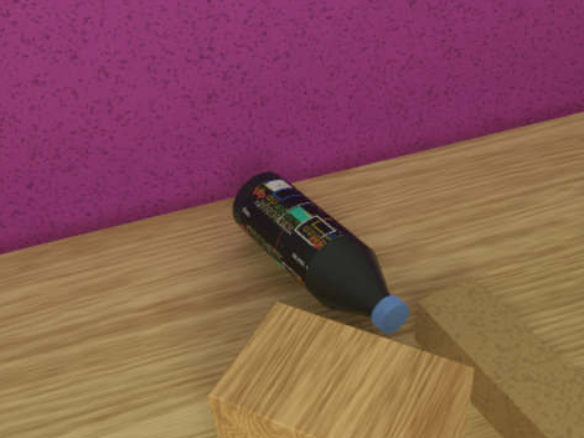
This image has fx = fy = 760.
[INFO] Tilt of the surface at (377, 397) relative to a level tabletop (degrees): 0
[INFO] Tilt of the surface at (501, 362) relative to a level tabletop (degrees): 0
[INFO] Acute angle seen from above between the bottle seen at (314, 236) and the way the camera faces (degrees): 31
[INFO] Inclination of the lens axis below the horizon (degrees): 39
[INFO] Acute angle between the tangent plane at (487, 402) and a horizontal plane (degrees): 90
